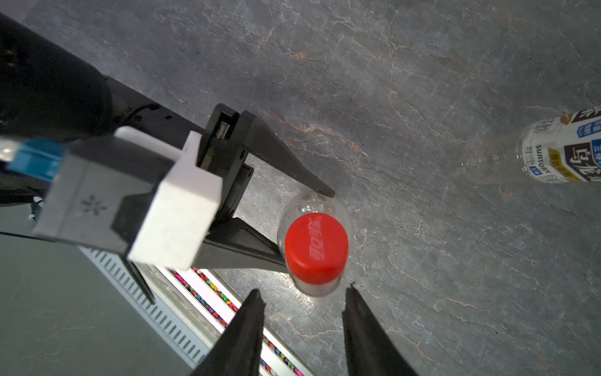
Find the offset of the bottle @ (x=552, y=152) from the fingertip point, expressed in the gripper frame. I need it in metres. A rough figure will do.

right by 0.23 m, then up by 0.03 m, then forward by 0.12 m

